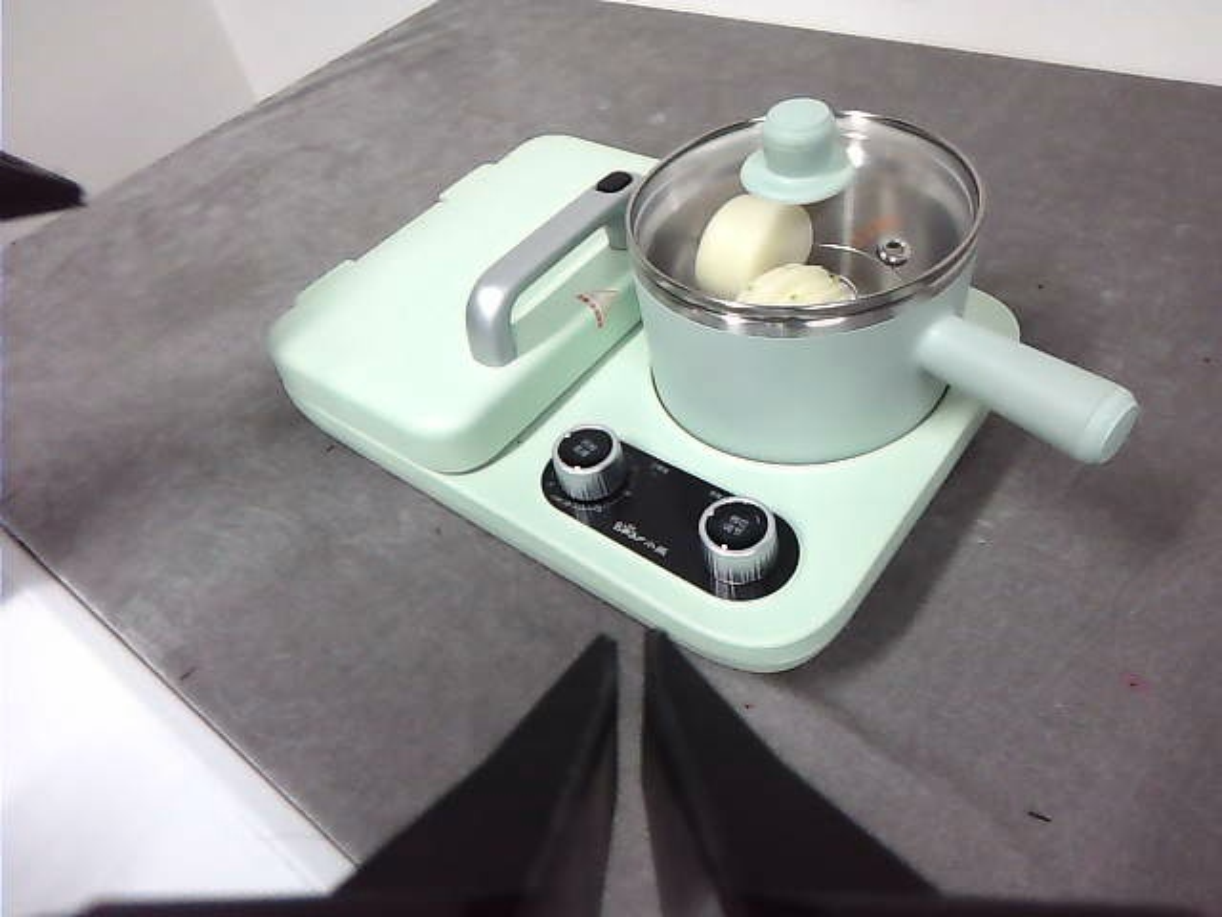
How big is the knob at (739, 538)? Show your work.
True size ≈ 3.8 cm
Edges: (729, 497), (750, 582)
Apparent size = √((750 − 729)² + (582 − 497)²) = 88 px
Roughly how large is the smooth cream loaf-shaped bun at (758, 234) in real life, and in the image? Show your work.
True size ≈ 5.7 cm
Edges: (695, 267), (804, 211)
Apparent size = √((804 − 695)² + (267 − 211)²) = 123 px
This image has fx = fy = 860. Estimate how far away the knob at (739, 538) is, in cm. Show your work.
Depth = focal length × true size ÷ apparent size = 860 × 3.8 ÷ 88 = 37.1 cm
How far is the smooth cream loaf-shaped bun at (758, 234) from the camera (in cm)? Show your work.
Depth = focal length × true size ÷ apparent size = 860 × 5.7 ÷ 123 = 39.9 cm
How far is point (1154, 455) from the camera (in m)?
0.45
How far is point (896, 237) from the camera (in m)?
0.41
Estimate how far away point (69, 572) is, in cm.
50.3
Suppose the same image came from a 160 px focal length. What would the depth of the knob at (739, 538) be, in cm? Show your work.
Depth = focal length × true size ÷ apparent size = 160 × 3.8 ÷ 88 = 6.9 cm
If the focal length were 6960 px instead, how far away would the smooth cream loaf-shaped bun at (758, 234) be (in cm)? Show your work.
Depth = focal length × true size ÷ apparent size = 6960 × 5.7 ÷ 123 = 322.5 cm
